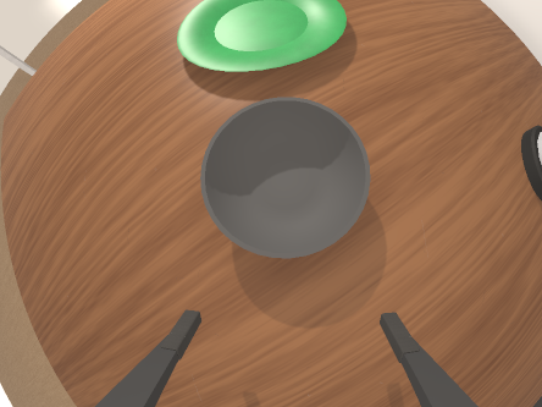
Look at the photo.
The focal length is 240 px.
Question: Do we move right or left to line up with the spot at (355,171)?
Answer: right

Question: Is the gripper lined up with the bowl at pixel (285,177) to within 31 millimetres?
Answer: No.

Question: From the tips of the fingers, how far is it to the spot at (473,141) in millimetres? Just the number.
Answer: 219

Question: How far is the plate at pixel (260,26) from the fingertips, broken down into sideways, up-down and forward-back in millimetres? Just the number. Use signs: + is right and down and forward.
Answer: -30, -228, +115

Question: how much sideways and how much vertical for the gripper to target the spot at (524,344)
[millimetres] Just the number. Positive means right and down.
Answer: +256, +77

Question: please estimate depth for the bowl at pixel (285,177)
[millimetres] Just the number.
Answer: 165

